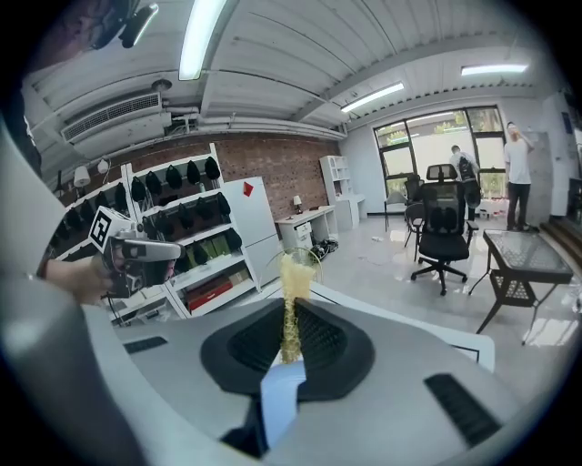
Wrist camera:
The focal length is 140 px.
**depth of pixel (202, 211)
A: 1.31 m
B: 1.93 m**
A

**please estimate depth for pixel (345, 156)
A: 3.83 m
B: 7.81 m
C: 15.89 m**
A

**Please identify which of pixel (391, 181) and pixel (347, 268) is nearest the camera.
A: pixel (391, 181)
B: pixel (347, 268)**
B

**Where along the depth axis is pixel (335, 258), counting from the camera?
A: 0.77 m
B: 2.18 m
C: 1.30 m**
B

